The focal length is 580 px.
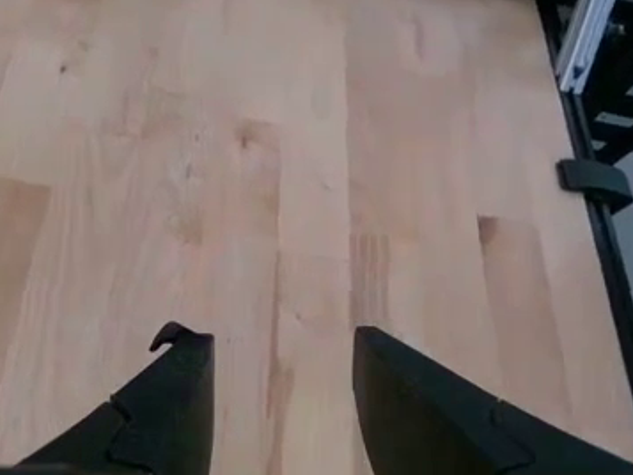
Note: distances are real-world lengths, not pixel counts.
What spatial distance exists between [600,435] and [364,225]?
0.19 metres

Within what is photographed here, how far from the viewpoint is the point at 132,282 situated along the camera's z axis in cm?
31.4

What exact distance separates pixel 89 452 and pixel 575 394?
0.37 metres

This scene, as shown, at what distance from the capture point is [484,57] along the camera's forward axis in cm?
50.3

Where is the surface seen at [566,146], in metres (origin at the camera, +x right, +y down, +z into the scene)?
(0.191, -0.071, 0.480)

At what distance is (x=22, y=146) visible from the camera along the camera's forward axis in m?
0.33

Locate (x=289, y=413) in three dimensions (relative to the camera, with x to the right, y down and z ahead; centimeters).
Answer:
(-1.5, 9.5, 31.0)

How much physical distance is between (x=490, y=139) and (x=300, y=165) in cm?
15.8

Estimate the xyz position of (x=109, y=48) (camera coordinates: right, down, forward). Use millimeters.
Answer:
(-145, -132, 386)

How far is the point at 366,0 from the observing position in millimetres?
493

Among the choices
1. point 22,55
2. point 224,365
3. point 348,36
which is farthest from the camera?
point 348,36

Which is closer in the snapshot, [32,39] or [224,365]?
[224,365]

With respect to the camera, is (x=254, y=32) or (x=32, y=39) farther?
(x=254, y=32)

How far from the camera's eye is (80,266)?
12.14 inches

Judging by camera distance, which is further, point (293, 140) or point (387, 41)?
point (387, 41)

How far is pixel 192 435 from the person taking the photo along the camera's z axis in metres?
0.08

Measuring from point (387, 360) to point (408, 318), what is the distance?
10.87 inches

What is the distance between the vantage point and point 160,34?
0.41 metres

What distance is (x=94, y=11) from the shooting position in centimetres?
39.7

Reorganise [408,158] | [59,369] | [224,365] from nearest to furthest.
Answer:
[59,369] < [224,365] < [408,158]

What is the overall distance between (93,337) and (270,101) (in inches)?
8.17

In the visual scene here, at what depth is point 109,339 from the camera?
29.6cm

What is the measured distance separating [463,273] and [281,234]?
123 millimetres
